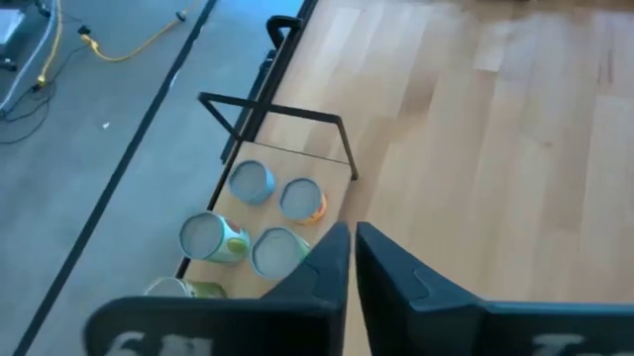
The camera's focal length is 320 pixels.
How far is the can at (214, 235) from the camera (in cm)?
40.7
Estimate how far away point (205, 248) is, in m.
0.409
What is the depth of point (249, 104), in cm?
40.5
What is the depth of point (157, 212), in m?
1.619
